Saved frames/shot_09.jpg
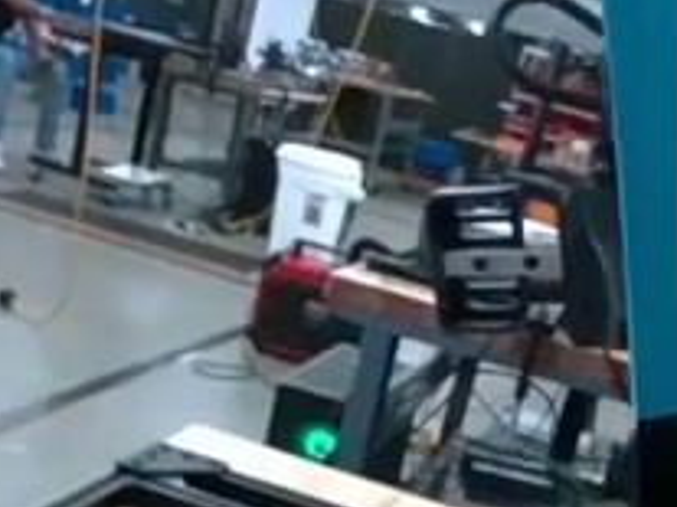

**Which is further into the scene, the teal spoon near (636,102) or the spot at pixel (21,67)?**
In this photo, of the teal spoon near (636,102) and the spot at pixel (21,67), the more distant one is the spot at pixel (21,67).

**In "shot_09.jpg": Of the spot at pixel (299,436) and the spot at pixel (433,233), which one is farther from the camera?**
Between the spot at pixel (433,233) and the spot at pixel (299,436), the greater distance from the camera belongs to the spot at pixel (299,436).

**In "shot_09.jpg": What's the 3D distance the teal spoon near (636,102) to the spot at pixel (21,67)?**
The direct distance between the teal spoon near (636,102) and the spot at pixel (21,67) works out to 19.5 feet.

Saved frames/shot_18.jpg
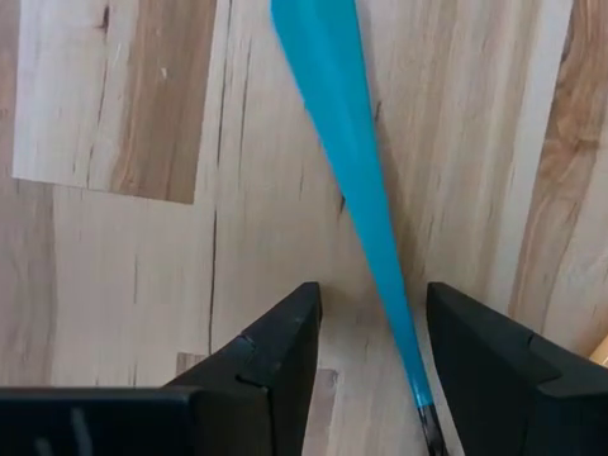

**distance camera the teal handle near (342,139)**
The depth of the teal handle near (342,139) is 0.3 feet.

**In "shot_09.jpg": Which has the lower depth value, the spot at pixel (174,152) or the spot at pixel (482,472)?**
Of the spot at pixel (174,152) and the spot at pixel (482,472), the one in front from the camera's view is the spot at pixel (482,472).

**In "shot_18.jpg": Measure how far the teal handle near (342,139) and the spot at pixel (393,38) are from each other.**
The distance from the teal handle near (342,139) to the spot at pixel (393,38) is 0.1 feet.

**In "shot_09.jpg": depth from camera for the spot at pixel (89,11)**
The camera sees the spot at pixel (89,11) at a depth of 18.5 feet.

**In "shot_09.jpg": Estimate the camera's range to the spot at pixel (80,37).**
The spot at pixel (80,37) appears at a camera distance of 18.4 feet.

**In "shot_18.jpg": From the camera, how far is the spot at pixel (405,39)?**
The distance between the lens and the spot at pixel (405,39) is 0.3 feet.

